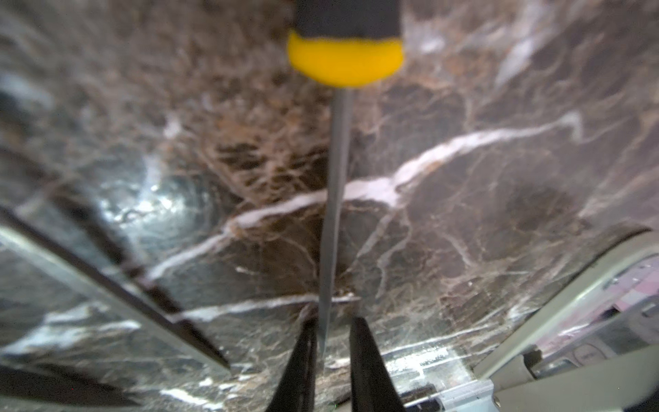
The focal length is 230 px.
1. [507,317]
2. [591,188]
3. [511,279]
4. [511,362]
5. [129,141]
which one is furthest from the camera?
[511,362]

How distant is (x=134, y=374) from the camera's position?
0.280 ft

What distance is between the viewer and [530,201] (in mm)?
80

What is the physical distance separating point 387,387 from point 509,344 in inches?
6.28

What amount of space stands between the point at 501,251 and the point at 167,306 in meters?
0.123

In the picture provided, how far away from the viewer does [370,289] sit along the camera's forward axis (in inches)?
3.50

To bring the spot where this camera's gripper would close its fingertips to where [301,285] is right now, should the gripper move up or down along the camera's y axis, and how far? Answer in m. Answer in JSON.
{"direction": "up", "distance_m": 0.026}

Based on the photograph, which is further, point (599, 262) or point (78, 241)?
point (599, 262)

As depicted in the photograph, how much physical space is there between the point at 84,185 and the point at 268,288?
0.050 m

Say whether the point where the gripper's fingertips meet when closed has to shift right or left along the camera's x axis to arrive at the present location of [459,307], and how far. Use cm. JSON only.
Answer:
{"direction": "right", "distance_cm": 6.7}

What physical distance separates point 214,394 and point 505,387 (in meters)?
0.207

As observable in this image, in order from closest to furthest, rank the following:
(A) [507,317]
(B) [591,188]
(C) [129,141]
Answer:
(C) [129,141], (B) [591,188], (A) [507,317]

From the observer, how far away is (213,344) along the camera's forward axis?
0.086m

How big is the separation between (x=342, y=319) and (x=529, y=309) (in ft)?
0.422

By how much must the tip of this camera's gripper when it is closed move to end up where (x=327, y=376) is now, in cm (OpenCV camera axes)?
(0.0, 3.9, 3.5)

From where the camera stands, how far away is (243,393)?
11.7 centimetres

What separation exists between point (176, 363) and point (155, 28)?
102 millimetres

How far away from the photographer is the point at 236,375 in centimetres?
10.5

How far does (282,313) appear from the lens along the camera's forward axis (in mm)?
84

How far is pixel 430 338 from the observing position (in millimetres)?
132

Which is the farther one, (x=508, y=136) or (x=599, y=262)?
(x=599, y=262)

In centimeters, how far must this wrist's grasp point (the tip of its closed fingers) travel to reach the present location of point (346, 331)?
1.2

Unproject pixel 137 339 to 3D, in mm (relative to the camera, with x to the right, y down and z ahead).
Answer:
(-61, 40, 74)

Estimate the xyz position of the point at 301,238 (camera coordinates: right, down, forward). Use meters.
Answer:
(-0.007, 0.008, 0.065)

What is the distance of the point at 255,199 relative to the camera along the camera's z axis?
0.180 feet

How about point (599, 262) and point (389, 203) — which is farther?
point (599, 262)

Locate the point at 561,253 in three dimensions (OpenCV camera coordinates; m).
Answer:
(0.111, 0.021, 0.108)
